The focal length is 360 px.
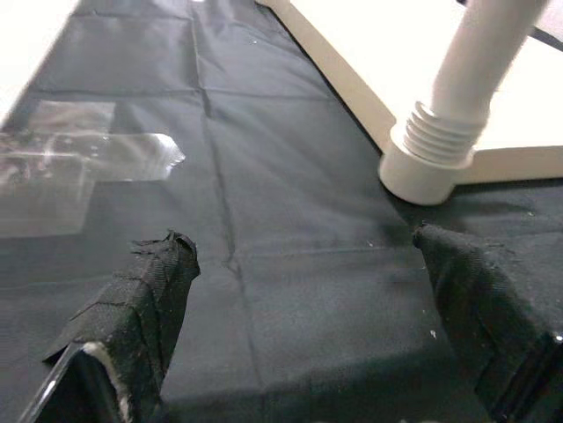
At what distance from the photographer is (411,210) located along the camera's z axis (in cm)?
20.9

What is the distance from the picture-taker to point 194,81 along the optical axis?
10.88 inches

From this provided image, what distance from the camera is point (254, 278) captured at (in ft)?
0.53

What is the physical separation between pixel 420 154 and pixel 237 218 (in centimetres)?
10.9

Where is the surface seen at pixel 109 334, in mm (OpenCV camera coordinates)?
(-29, 21, 60)

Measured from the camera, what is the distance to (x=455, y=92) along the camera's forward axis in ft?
0.58

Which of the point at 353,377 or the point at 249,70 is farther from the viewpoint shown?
the point at 249,70

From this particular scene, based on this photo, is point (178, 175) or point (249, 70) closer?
point (178, 175)

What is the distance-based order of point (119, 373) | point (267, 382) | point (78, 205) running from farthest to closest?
point (78, 205) → point (267, 382) → point (119, 373)

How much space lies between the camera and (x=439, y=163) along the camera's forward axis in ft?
0.65

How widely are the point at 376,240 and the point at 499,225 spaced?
0.08 metres

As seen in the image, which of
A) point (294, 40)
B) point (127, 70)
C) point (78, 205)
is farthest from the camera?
point (294, 40)

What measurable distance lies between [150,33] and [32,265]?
262 mm

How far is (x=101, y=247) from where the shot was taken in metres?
0.16

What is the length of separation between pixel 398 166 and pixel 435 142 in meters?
0.03

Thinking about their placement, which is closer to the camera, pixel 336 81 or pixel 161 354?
pixel 161 354

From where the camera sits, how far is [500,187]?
9.41 inches

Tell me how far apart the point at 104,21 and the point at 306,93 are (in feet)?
0.68

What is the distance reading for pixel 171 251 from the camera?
86 mm

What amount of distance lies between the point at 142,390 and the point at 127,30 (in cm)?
34.5

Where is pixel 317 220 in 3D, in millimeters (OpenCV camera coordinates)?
(19, 4, 188)

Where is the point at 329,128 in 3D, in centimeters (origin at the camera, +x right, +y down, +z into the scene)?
(3.5, -6.1, 25.6)

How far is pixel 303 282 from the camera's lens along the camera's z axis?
164mm
